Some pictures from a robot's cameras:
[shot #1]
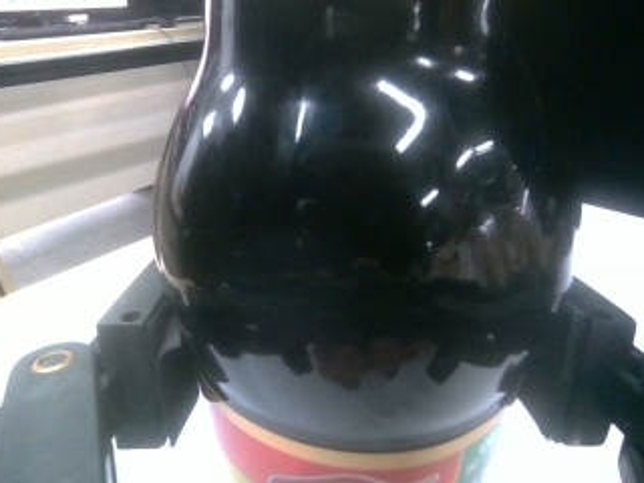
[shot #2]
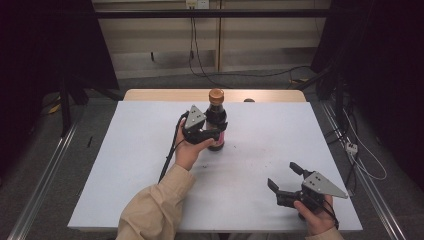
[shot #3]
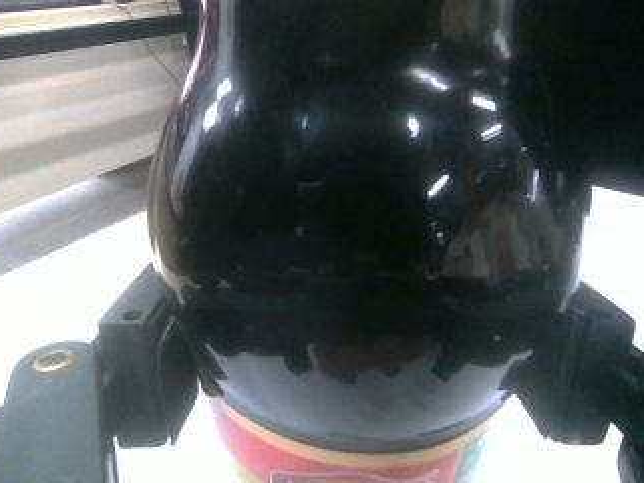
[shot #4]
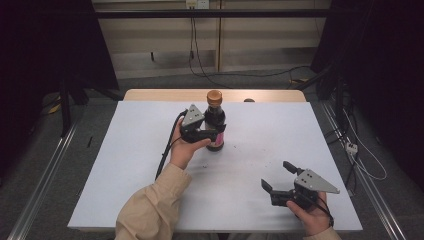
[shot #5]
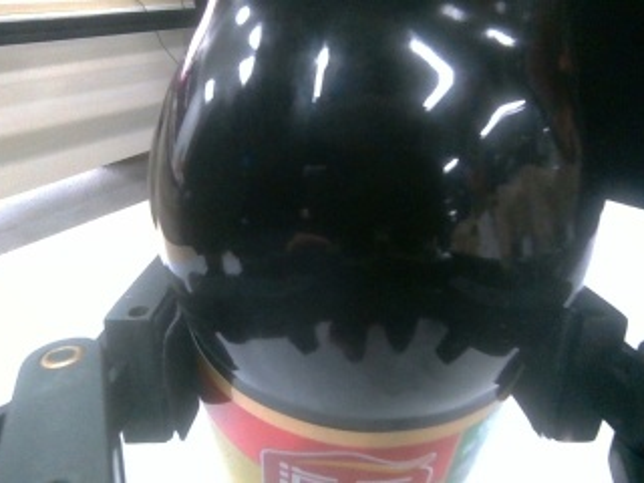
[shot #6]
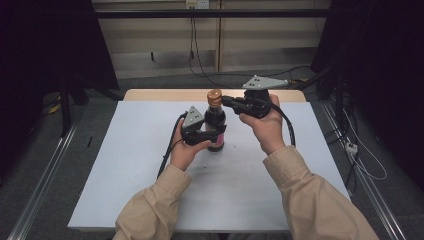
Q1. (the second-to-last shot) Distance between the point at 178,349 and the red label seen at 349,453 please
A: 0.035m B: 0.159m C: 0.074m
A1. A

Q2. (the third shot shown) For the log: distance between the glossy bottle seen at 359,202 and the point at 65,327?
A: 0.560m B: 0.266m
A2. B

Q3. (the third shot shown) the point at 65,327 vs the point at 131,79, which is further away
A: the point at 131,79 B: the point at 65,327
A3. A

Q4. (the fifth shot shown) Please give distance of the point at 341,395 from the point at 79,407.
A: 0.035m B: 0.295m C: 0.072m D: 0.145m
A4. A

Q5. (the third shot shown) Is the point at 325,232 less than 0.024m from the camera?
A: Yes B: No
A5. B

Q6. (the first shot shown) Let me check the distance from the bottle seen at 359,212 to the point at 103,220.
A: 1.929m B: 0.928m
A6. A

